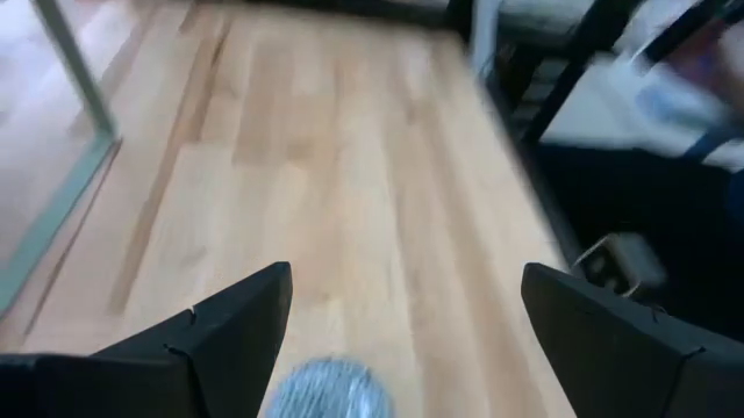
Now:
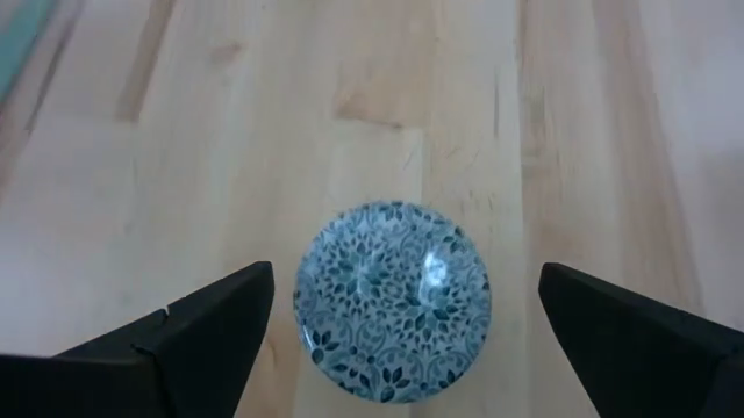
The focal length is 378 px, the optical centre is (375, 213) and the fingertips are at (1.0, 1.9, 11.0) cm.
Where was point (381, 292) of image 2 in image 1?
out of view
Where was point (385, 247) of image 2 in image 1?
[324, 391]
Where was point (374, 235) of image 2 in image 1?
[315, 384]
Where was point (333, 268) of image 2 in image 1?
[289, 413]
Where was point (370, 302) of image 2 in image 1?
out of view
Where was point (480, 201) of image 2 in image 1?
[385, 347]
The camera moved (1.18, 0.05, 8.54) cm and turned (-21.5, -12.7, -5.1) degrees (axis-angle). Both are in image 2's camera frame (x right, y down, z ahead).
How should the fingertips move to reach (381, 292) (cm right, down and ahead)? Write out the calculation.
In image 1: out of view, so can't triangulate
Depth ≈ 12.2 cm
Right of the camera = (x − centre x) × depth ÷ focal length = (381 − 375) × 12.2 ÷ 378 = 0.2 cm
Down from the camera = (y − centre y) × depth ÷ focal length = (292 − 213) × 12.2 ÷ 378 = 2.5 cm
Offset = (right, down, depth) − fingertips = (0.2, 2.5, 12.2) − (1.0, 1.9, 11.0) = (-0.8, 0.6, 1.2) cm
Would closing now pinch that exact spot? maybe
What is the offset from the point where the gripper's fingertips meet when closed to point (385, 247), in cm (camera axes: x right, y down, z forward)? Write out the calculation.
In image 1: (324, 391)
Lens distortion: small
With the camera's turn undone = (324, 391) rotated by (21.5, 12.7, 5.1) degrees = (402, 236)
Disparity in x = 402 − 385 = 17 px
Pixels from centre = 402 − 375 = 27 px
Depth = (focal length × move right − pixels from centre × move ahead) ÷ disparity = (378 × 1.18 − 27 × 8.54) ÷ 17 = (446.04 − 230.58) ÷ 17 = 215.46 ÷ 17 = 12.7 cm
Right of the camera = (x − centre x) × depth ÷ focal length = (385 − 375) × 12.7 ÷ 378 = 0.3 cm
Down from the camera = (y − centre y) × depth ÷ focal length = (247 − 213) × 12.7 ÷ 378 = 1.1 cm
Offset = (right, down, depth) − fingertips = (0.3, 1.1, 12.7) − (1.0, 1.9, 11.0) = (-0.7, -0.8, 1.7) cm
Would closing now pinch that exact spot? no
